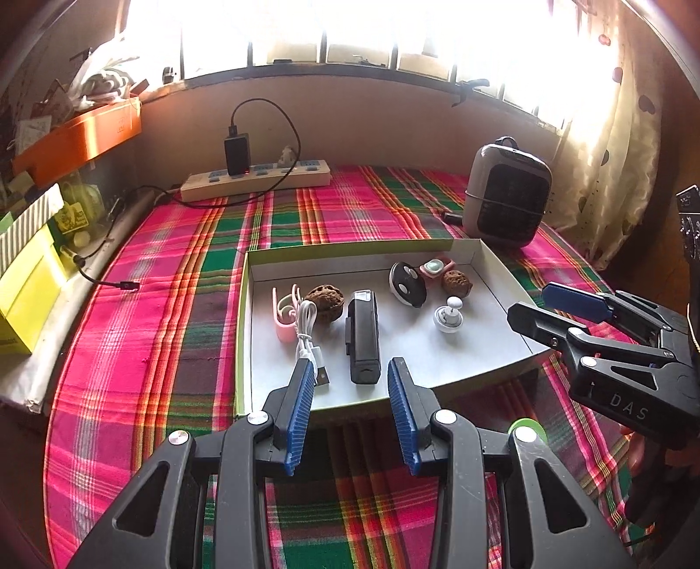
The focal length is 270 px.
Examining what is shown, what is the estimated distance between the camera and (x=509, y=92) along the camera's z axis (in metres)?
0.435

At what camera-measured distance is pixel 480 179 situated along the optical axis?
0.933 ft

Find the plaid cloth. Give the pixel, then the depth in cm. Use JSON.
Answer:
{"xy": [175, 350], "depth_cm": 18.5}

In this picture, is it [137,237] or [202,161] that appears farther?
[202,161]

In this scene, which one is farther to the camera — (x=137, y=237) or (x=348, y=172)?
(x=348, y=172)

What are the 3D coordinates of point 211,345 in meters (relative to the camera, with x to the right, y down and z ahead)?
(-0.111, 0.039, 0.193)

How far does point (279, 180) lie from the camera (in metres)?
0.384

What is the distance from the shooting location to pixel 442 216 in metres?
0.383

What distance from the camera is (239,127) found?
41.2cm

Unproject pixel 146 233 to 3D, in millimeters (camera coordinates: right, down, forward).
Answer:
(-298, -93, 305)

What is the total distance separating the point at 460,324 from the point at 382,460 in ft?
0.405

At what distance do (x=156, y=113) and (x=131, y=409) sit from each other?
52.7 centimetres

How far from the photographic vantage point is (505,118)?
0.474m

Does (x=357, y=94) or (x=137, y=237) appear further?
(x=357, y=94)

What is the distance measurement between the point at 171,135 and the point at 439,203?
1.735ft

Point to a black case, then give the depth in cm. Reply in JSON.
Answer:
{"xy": [363, 337], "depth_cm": 17.7}

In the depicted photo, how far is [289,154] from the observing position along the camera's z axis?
1.367 ft

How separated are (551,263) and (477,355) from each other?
25.4 centimetres

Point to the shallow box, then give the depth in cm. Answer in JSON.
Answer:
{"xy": [503, 272], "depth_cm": 24.0}

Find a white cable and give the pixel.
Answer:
(306, 333)

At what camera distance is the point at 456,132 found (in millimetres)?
495
